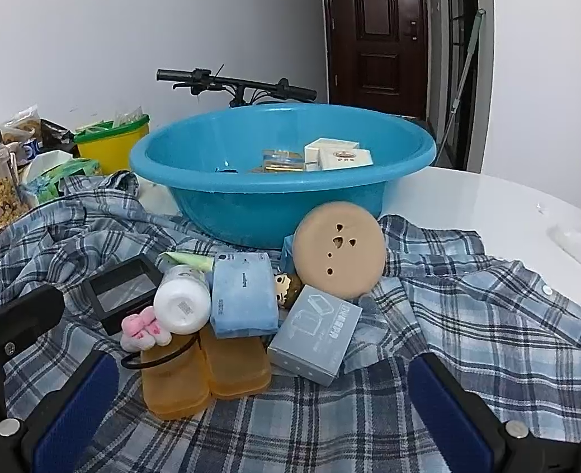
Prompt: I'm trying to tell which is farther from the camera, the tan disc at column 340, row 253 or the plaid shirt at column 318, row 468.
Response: the tan disc

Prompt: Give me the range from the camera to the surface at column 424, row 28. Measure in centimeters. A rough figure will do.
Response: 318 centimeters

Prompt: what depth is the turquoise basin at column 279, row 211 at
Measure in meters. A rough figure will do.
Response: 0.28 meters

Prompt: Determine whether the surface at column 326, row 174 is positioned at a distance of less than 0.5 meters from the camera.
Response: yes

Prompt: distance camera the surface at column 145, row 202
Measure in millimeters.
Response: 461 millimeters

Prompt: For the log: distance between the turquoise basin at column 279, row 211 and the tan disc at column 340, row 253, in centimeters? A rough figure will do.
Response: 6 centimeters

